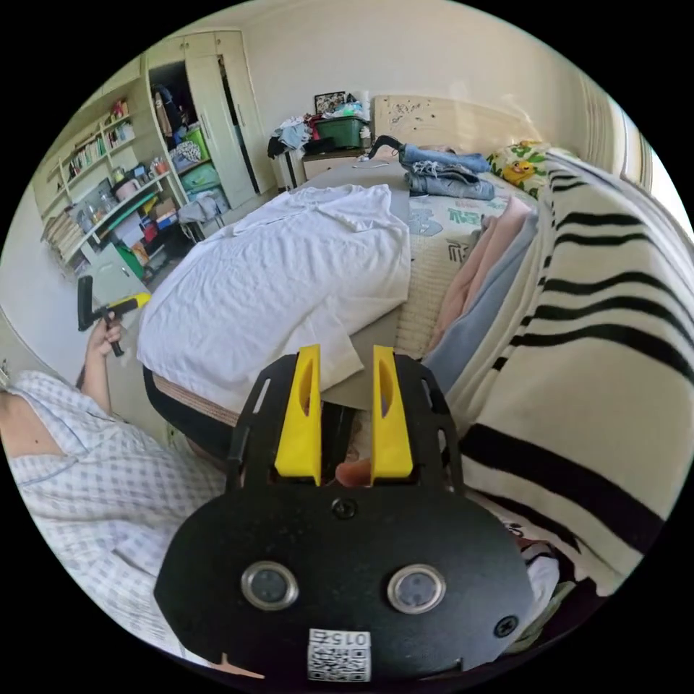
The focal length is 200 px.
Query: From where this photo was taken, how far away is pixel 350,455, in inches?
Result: Roughly 7.3 inches.
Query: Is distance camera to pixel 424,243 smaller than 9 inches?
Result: no
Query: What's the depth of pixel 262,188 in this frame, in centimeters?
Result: Maybe 190.0 centimeters.
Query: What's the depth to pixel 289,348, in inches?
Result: Its depth is about 9.1 inches.
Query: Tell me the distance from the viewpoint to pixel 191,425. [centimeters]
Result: Approximately 23.8 centimeters.
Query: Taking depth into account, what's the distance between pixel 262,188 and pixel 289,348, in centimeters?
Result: Best guess: 280.3 centimeters.
